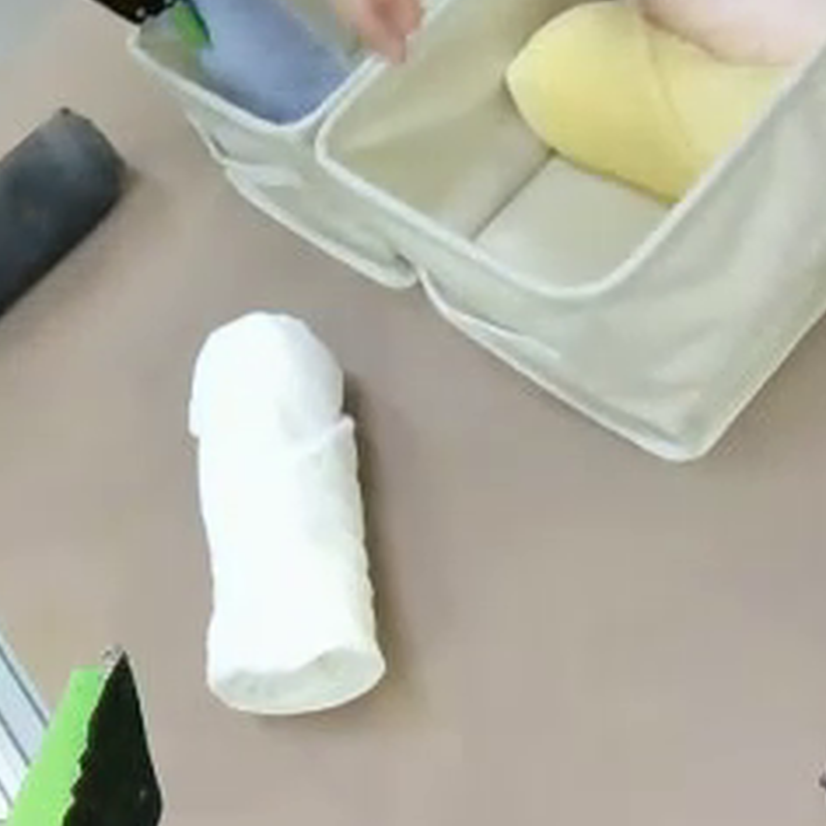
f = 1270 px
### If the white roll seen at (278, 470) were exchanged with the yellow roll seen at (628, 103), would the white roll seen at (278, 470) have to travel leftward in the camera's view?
No.

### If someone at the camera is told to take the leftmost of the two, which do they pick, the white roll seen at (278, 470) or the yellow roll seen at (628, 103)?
The white roll.

